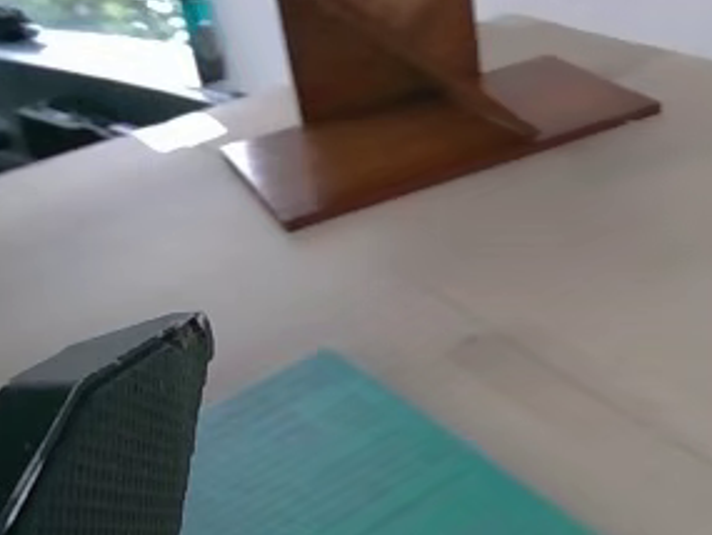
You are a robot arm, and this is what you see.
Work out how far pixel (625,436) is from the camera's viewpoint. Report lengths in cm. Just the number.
39.4
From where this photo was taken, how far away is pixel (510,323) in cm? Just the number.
47.8
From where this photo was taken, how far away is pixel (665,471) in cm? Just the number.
37.2
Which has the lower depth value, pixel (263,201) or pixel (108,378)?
pixel (108,378)
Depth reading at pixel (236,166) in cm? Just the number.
71.2
